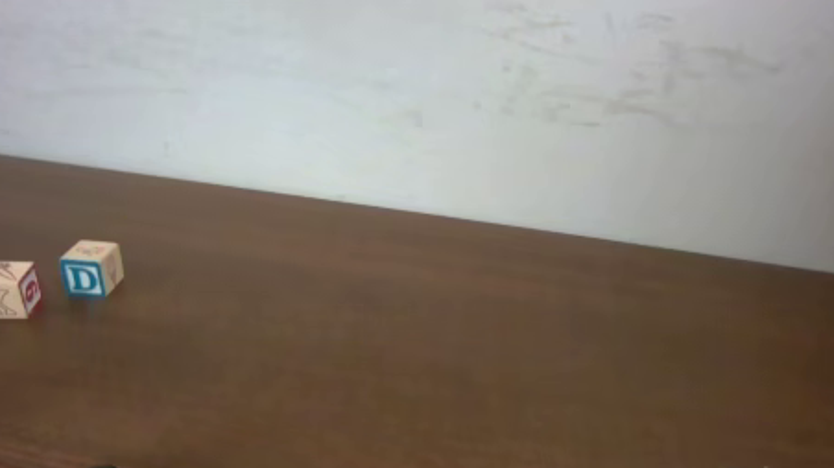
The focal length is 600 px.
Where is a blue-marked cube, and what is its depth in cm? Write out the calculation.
Pixel: (93, 262)
Endpoints: (92, 242), (92, 295)
Size in the image = 295 - 242 = 53 px
Real size ≈ 3.9 cm
Distance from the camera = focal length · real size / size in the image = 600 · 3.9 / 53 = 44.2 cm
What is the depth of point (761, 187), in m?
0.575
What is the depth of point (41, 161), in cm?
66.1
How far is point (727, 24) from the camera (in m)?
0.510
